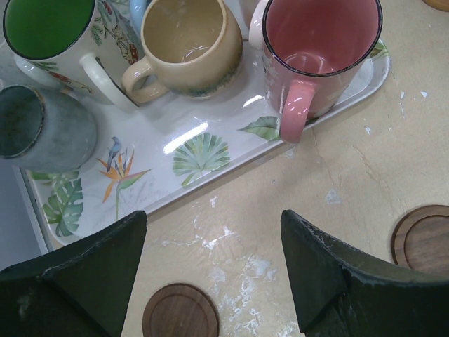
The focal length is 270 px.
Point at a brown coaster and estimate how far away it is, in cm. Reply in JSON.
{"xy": [180, 310], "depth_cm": 30.6}
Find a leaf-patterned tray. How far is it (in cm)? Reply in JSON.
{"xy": [204, 151], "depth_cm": 32.7}
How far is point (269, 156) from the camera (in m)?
0.318
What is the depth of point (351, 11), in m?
0.222
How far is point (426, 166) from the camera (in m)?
0.286
